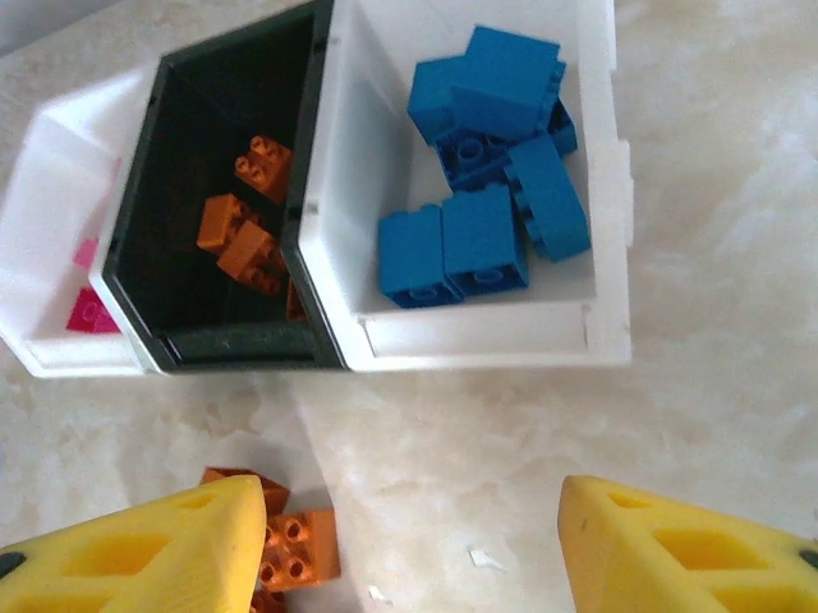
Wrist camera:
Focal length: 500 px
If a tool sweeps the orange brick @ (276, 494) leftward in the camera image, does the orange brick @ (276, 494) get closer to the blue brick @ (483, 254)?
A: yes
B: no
B
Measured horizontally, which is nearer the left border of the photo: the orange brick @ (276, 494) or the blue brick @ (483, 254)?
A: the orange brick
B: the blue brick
A
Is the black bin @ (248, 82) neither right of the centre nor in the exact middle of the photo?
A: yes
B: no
A
